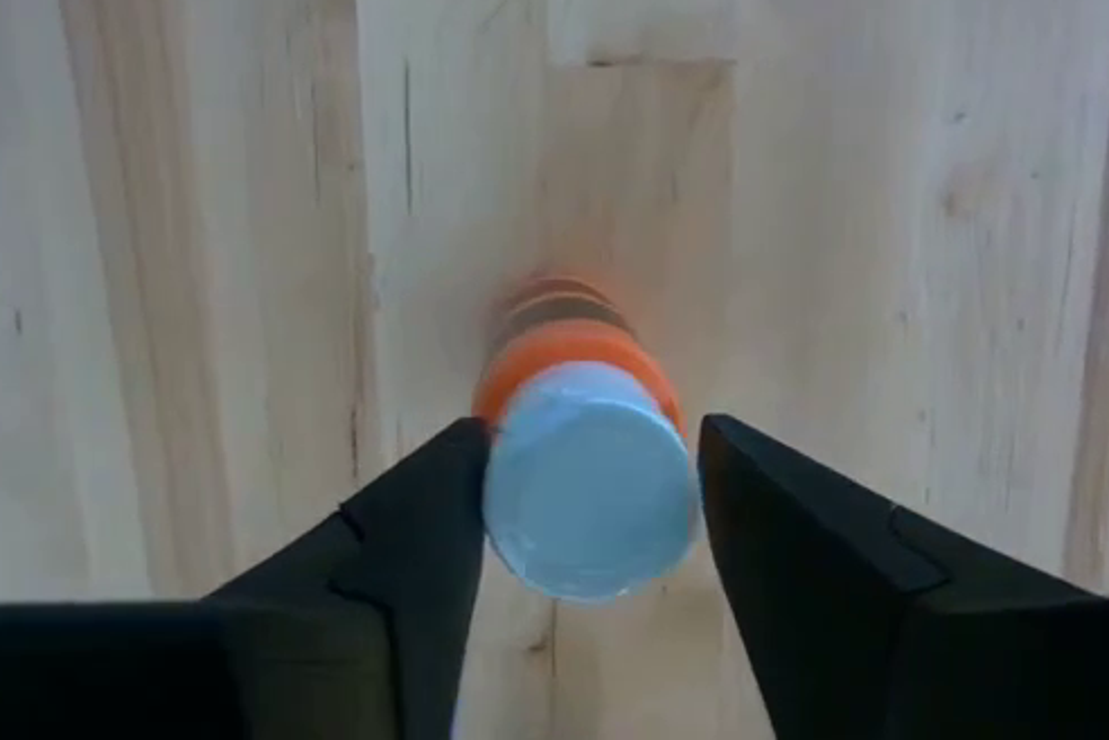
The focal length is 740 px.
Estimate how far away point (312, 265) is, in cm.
18.9
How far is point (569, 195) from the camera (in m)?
0.181
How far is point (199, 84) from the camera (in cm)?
18.3
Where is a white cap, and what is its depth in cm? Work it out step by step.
Pixel: (591, 488)
Edge pixels: (491, 529), (678, 435)
Apparent size = sqrt((678 - 491)^2 + (529 - 435)^2) = 209 px
Physical size ≈ 2.6 cm
Distance = focal length * physical size / apparent size = 740 * 2.6 / 209 = 9.2 cm
